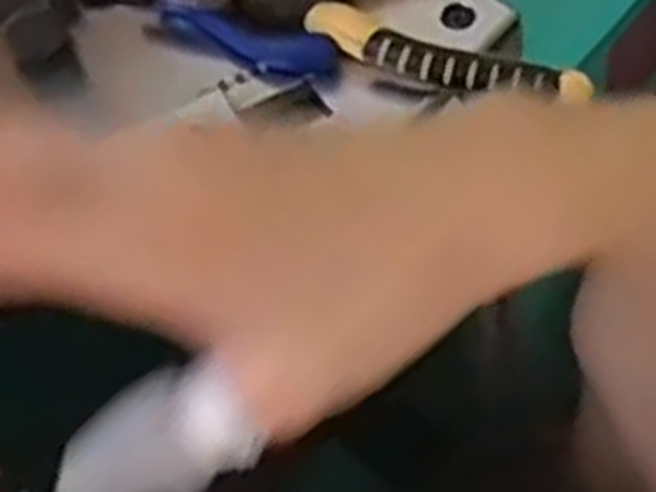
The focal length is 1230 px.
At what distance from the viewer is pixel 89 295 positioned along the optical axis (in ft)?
0.923

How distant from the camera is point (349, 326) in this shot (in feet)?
0.958

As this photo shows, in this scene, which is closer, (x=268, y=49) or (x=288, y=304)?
(x=288, y=304)

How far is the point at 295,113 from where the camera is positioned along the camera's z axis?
1.700 feet

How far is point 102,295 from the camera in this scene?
0.282m

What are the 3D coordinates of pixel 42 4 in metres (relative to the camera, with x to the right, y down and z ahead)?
(-0.120, -0.102, 0.536)

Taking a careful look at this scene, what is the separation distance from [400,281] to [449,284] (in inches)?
0.47

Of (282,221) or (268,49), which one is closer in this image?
(282,221)

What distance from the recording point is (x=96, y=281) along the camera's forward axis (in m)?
0.281

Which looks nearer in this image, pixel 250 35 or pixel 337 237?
pixel 337 237

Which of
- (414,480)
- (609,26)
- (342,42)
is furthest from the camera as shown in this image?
(414,480)

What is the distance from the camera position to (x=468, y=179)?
0.292m

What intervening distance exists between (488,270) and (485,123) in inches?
1.46

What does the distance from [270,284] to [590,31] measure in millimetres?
387

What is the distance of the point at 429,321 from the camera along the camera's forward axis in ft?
0.966

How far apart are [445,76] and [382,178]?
22.6 cm

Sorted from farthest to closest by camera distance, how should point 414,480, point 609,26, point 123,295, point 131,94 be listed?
point 414,480 → point 609,26 → point 131,94 → point 123,295

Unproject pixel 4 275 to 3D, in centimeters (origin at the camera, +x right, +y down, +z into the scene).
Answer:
(-6.9, 0.6, 27.4)

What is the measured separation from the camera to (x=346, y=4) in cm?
52.9

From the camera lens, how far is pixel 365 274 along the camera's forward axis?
0.290 m

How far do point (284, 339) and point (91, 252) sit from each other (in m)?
0.048

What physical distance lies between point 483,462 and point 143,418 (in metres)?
0.752

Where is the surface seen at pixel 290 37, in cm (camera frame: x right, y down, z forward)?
(-1.6, -8.7, 51.6)
